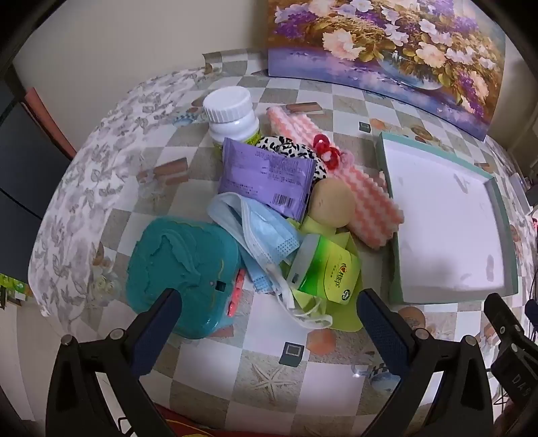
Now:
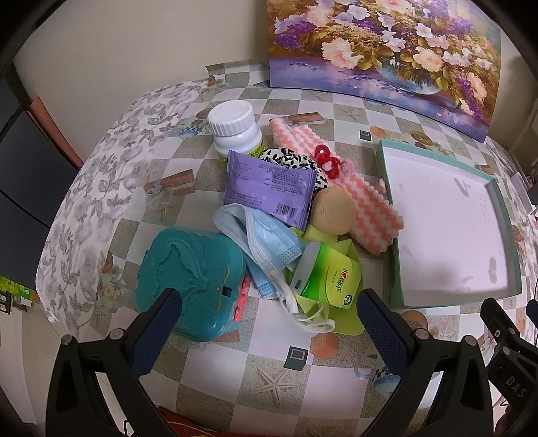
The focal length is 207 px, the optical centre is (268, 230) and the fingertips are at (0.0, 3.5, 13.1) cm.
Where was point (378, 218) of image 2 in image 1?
[377, 211]
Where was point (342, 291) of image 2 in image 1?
[341, 286]
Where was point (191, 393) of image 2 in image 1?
[185, 390]
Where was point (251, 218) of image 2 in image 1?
[247, 209]
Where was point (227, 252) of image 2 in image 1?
[221, 245]
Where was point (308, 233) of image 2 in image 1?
[306, 224]
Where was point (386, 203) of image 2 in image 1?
[386, 197]
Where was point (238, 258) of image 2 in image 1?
[233, 251]
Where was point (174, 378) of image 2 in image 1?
[167, 374]
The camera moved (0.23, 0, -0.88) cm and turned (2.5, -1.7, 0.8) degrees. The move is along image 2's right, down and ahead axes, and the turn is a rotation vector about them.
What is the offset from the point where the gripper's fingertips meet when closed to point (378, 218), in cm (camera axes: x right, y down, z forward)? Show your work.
In image 1: (377, 211)
Lens distortion: too large to triangulate
Depth by eye ≈ 21.3 cm
Right of the camera ≈ 12.6 cm
Down from the camera ≈ -1.4 cm
From the fingertips = (right, down, depth) − fingertips = (12.6, -1.4, 21.3) − (0.0, 3.5, 13.1) = (12.6, -4.9, 8.2) cm
Is that point where the fingertips would close? no
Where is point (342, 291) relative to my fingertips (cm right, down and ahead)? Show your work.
In image 1: (341, 286)
Lens distortion: small
With the camera's turn undone = (341, 286) rotated by (-2.5, 1.7, -0.8) degrees = (350, 295)
Disparity in x = 350 − 342 = 8 px, too small to triangulate
Depth by eye ≈ 17.3 cm
Right of the camera ≈ 6.8 cm
Down from the camera ≈ 5.5 cm
From the fingertips = (right, down, depth) − fingertips = (6.8, 5.5, 17.3) − (0.0, 3.5, 13.1) = (6.8, 2.0, 4.2) cm
Is that point where the fingertips would close? no
